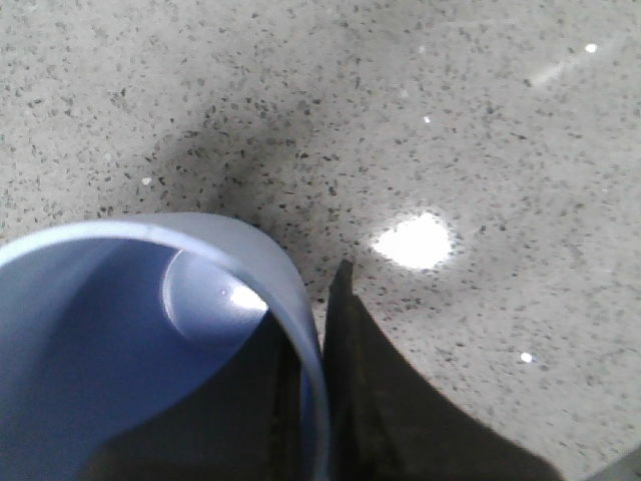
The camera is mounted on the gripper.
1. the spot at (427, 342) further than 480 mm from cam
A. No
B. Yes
A. No
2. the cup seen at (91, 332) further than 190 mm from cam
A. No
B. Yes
A. No
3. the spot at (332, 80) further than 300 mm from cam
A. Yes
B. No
B. No
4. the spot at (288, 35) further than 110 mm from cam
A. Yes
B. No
A. Yes
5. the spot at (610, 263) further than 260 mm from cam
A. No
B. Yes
A. No
